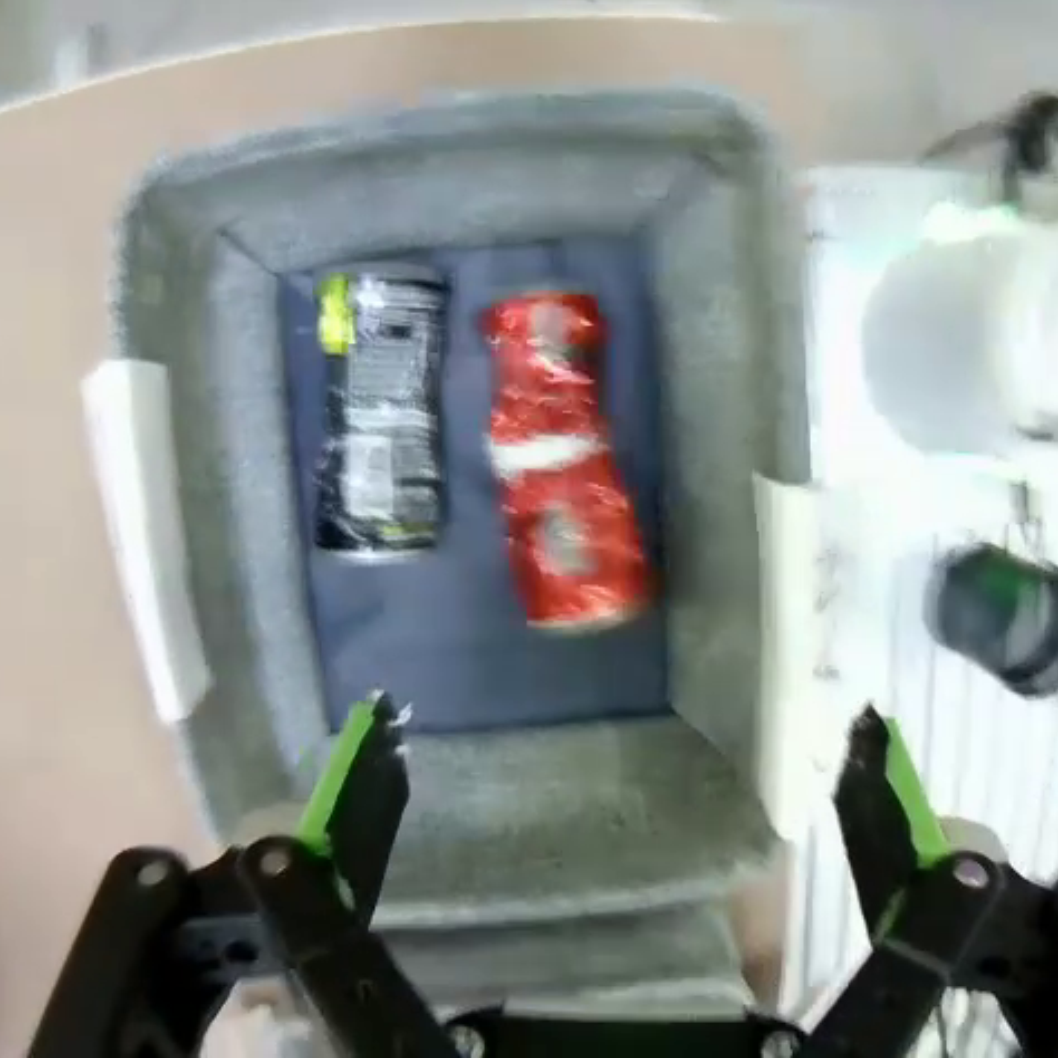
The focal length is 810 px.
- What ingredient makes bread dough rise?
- Yeast
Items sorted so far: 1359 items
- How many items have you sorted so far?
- I have sorted 1359 items so far.
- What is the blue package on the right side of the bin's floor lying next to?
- That package is red, not blue; it's beside a black one.
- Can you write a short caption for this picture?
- Two wrapped packages in a gray bin
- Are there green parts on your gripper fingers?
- Yes, both of my gripper fingers have green parts.
- From the image, estimate how long the black can at (378, 414) really is. (Unit: centimetres)
- Best guess, 10.5 cm.
